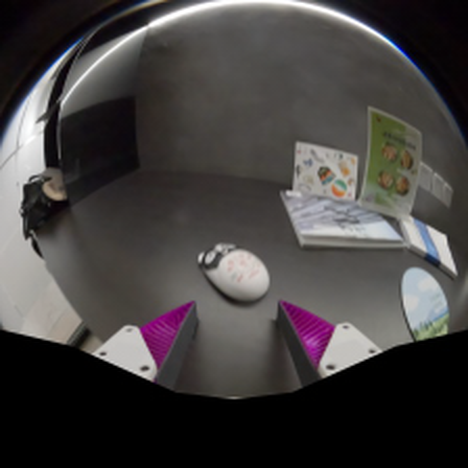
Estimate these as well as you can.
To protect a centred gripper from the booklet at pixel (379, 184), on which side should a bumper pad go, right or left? Right
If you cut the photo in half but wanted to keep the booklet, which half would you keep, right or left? Right
